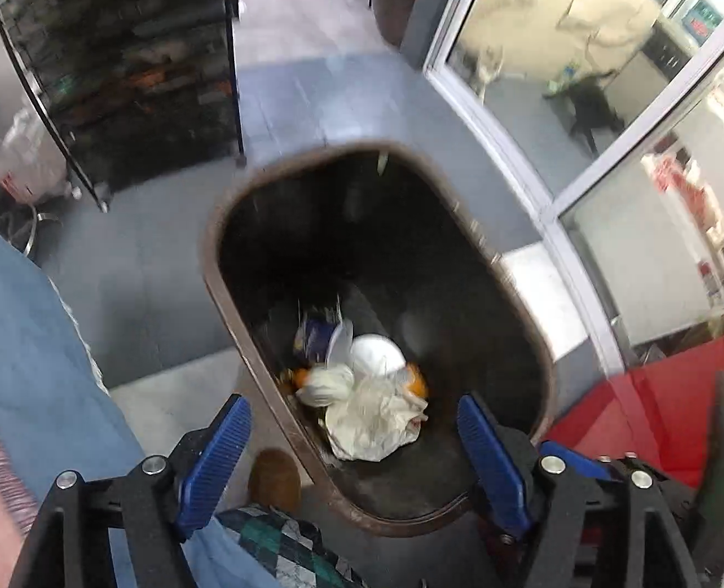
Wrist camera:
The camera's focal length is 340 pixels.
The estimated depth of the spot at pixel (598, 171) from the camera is seven hundred ten millimetres.
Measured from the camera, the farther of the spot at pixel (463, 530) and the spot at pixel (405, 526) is the spot at pixel (463, 530).
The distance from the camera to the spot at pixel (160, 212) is seven hundred ninety millimetres.
